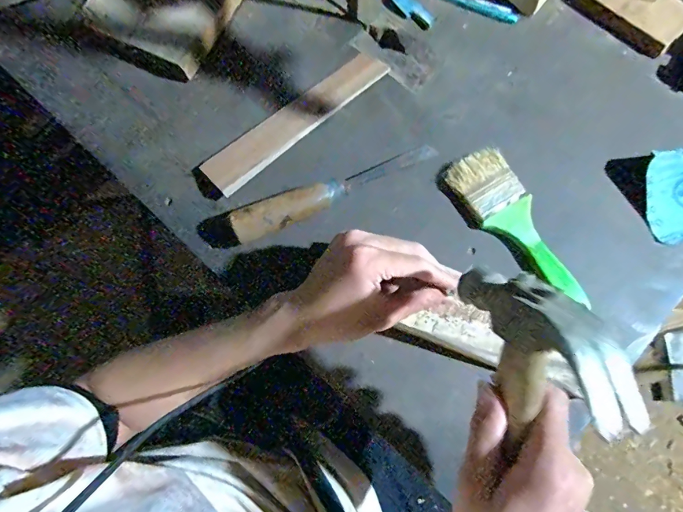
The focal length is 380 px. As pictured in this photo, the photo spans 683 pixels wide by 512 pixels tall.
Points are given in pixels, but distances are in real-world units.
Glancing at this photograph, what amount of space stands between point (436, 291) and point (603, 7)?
0.421 meters

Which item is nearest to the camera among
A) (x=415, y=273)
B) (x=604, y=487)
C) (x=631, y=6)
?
(x=415, y=273)

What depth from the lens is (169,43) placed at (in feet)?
1.481

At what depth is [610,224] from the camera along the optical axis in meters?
0.392

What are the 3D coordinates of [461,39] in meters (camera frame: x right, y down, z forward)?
(0.139, -0.247, 0.455)

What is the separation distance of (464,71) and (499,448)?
396 mm

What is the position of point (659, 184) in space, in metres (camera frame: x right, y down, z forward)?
(0.334, -0.073, 0.392)

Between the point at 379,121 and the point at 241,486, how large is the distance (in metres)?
0.402

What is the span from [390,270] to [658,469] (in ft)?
4.077

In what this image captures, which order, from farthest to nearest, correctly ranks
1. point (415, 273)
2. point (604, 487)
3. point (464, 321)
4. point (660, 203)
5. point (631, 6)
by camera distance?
point (604, 487), point (631, 6), point (660, 203), point (464, 321), point (415, 273)

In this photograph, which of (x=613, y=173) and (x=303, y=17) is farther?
(x=303, y=17)

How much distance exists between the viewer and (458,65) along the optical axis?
1.466 feet

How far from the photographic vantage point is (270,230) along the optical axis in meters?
0.380

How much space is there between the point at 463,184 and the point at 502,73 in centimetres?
15.0

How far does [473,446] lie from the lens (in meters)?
0.229

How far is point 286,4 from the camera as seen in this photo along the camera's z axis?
47.2cm

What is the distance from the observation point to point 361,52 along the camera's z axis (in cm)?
45.3

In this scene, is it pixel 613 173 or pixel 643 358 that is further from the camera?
pixel 643 358

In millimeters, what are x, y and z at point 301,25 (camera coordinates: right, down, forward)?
(-44, -264, 469)

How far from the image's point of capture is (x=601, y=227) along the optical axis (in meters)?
0.392

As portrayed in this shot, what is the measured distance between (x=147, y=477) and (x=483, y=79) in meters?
0.512

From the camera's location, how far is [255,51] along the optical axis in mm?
462

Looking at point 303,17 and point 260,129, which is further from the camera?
point 303,17
